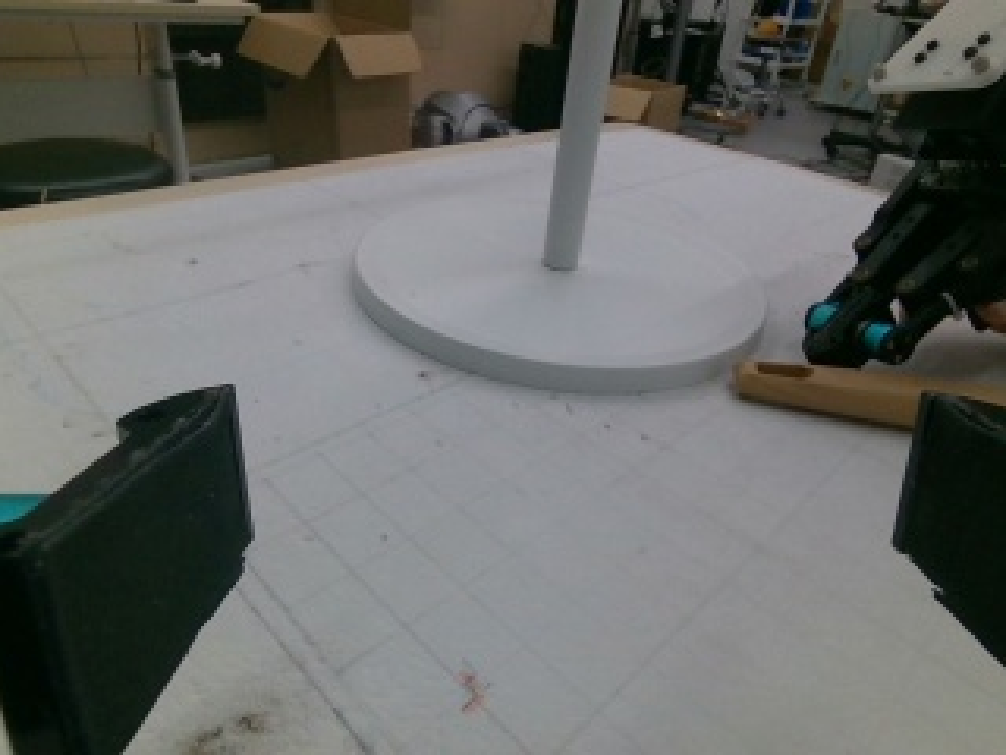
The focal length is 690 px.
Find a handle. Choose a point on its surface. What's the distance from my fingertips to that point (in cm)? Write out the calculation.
Where the fingertips would meet: at (561, 423), depth: about 11.4 cm
Handle: at (859, 391), depth: about 27.3 cm
Ahead = object depth - fingertip depth = 27.3 - 11.4 = 15.9 cm
Right of the fingertips: about 13.3 cm
Down from the fingertips: about -0.2 cm
Distance = sqrt(ahead^2 + right^2 + down^2) = sqrt(15.9^2 + 13.3^2 + (-0.2)^2) = 20.7 cm
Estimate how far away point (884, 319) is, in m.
0.29
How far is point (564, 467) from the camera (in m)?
0.23
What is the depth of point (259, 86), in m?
2.38
